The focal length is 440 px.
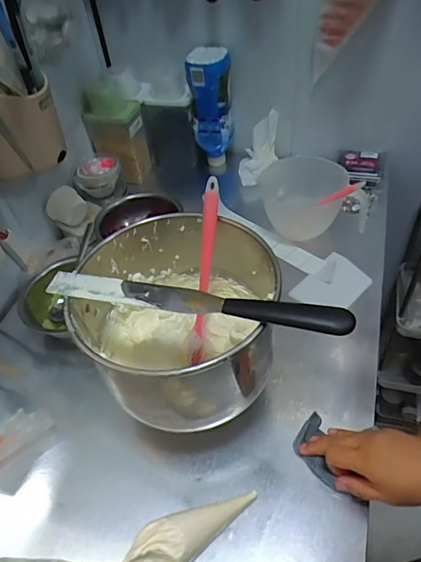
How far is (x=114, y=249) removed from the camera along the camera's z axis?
0.548 m

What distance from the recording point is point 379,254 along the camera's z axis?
0.936 metres

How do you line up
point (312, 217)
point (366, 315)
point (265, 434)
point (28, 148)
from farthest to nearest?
point (366, 315)
point (312, 217)
point (28, 148)
point (265, 434)

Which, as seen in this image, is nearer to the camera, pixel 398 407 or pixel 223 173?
pixel 223 173

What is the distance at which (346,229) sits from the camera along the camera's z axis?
87.6 cm

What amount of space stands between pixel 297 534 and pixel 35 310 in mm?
489

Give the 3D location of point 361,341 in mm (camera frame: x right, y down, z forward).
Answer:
(444, 177, 1284)

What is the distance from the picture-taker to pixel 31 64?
2.028 ft

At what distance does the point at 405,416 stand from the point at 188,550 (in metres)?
1.055

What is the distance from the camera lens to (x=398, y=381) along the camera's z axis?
3.760 ft

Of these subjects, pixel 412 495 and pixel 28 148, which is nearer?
pixel 412 495

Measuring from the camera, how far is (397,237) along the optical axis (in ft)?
4.094

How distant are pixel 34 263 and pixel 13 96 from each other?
28.4cm

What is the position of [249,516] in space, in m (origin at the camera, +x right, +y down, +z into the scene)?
(0.045, 0.270, 0.503)

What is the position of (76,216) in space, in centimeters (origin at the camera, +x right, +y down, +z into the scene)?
(-25.6, -12.4, 83.6)

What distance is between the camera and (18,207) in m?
0.769

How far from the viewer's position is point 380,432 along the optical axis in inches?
18.90

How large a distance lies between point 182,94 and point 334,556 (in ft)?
2.855

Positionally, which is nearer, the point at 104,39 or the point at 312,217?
the point at 312,217

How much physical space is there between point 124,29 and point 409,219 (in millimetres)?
856

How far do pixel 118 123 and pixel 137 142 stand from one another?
0.083 metres

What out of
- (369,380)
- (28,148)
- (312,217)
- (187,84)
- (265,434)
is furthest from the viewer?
(369,380)

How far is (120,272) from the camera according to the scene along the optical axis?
1.872 ft
